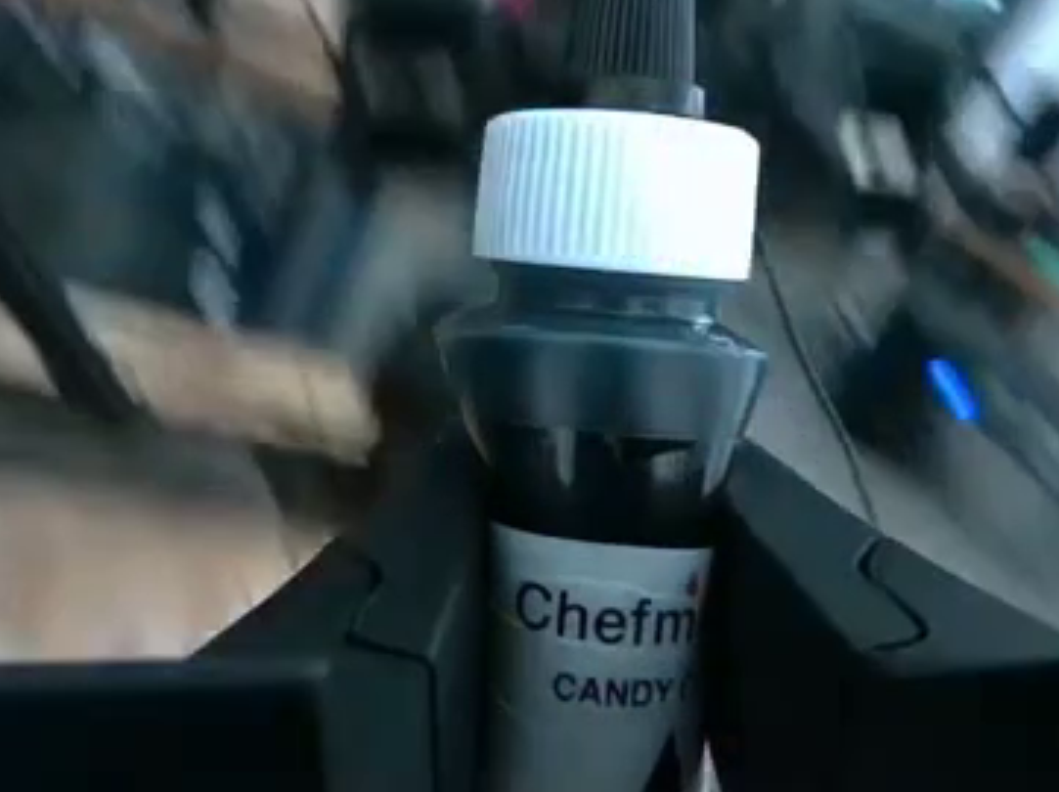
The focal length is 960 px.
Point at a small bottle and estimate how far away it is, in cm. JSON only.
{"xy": [605, 376], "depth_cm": 8.0}
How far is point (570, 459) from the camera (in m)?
0.081
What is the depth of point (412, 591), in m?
0.067
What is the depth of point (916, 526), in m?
3.171
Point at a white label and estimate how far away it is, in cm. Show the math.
Pixel: (591, 711)
Edges: (488, 683), (696, 693)
Apparent span = sqrt((696 - 488)^2 + (693 - 683)^2) = 208 px
True span: about 1.8 cm
Distance = focal length * true span / apparent span = 960 * 1.8 / 208 = 8.3 cm
